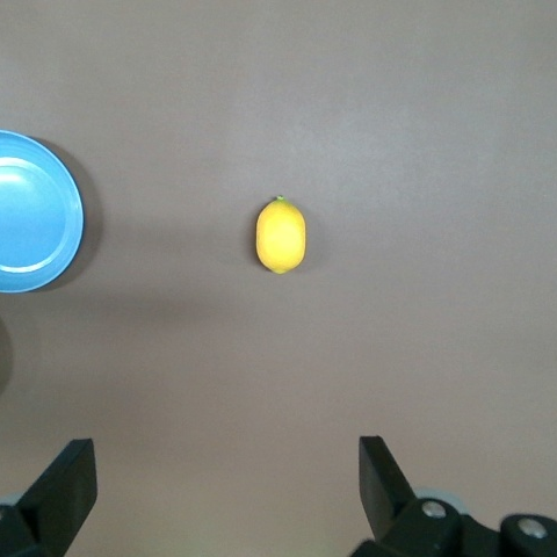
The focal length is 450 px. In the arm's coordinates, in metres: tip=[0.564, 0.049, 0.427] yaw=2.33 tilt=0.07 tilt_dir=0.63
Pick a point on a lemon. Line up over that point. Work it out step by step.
Lemon: at (280, 229)
Spot straight below the gripper: (249, 264)
Offset right in the image ≈ 0.038 m
Offset up in the image ≈ 0.050 m
Image right, in the arm's axes = (cos(yaw), sin(yaw)) = (cos(2.33), sin(2.33)) = (-0.688, 0.725)
Image up, in the arm's axes = (-sin(yaw), cos(yaw)) = (-0.725, -0.688)
Move = offset right × image right + offset up × image up = 0.038 × (-0.688, 0.725) + 0.050 × (-0.725, -0.688) = (-0.062, -0.007) m
New position = tip + move = (0.564, 0.049) + (-0.062, -0.007) = (0.502, 0.042) m
Length of the move = √((-0.062)² + (-0.007)²) = 0.062 m
Already lined up (within 0.02 m)? 0.062 ≥ 0.02, so no
